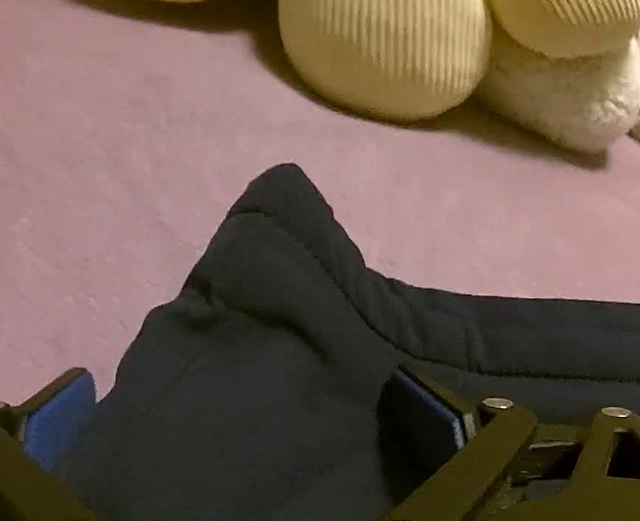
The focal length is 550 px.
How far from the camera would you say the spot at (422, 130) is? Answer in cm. 36.1 centimetres.
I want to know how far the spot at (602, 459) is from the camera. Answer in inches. 3.1 inches.
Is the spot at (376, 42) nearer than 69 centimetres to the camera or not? Yes.
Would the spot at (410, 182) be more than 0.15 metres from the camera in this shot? Yes.
